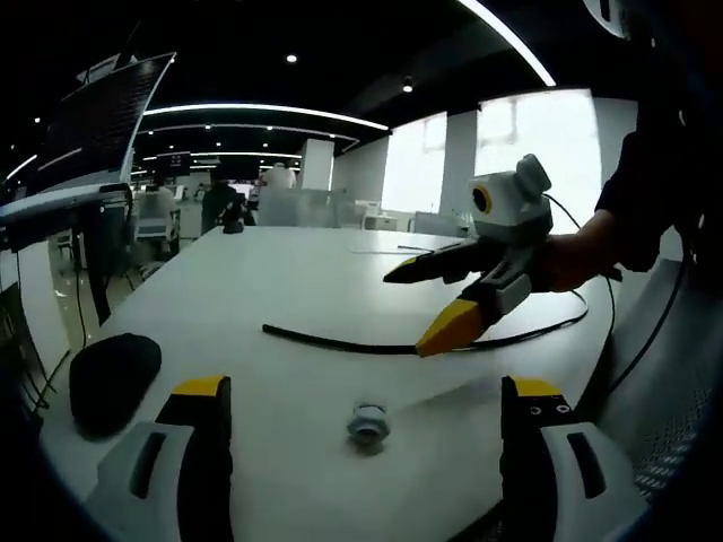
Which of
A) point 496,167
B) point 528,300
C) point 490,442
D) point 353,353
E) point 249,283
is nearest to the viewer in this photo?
point 490,442

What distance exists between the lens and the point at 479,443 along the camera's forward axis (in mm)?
110

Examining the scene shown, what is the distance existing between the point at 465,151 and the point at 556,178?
141.9 cm

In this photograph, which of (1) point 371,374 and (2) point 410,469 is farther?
(1) point 371,374

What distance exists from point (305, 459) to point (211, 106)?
522.8 cm

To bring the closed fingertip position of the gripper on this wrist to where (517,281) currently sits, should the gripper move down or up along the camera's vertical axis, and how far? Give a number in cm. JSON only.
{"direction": "up", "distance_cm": 5.3}

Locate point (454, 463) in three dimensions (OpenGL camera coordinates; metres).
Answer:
(0.051, -0.109, -0.097)

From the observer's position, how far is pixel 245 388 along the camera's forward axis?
140 mm

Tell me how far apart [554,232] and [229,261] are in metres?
2.774

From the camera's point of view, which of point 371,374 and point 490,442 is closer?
point 490,442

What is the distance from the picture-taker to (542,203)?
159 mm

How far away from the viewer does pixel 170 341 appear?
0.533ft

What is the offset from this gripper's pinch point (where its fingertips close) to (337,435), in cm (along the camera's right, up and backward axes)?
(-2.0, -3.7, -0.2)

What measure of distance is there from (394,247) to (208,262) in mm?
582

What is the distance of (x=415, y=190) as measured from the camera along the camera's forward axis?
13.094 ft

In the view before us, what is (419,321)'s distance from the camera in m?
0.282

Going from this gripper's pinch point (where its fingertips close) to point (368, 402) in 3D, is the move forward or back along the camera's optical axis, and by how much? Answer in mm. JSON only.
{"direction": "forward", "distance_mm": 32}

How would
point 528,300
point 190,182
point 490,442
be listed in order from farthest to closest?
1. point 190,182
2. point 528,300
3. point 490,442

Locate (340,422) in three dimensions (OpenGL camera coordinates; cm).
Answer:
(-1.6, -9.3, -12.7)

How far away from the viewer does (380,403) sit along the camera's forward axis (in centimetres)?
14.7

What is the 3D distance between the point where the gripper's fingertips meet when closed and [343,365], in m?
0.076

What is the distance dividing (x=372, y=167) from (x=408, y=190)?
4.896 feet

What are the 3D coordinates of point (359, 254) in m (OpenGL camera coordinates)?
(-0.015, 0.050, -0.635)

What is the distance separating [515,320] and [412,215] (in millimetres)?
3690

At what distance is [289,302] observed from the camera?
0.966 feet

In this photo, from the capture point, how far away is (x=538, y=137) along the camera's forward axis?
1.856m
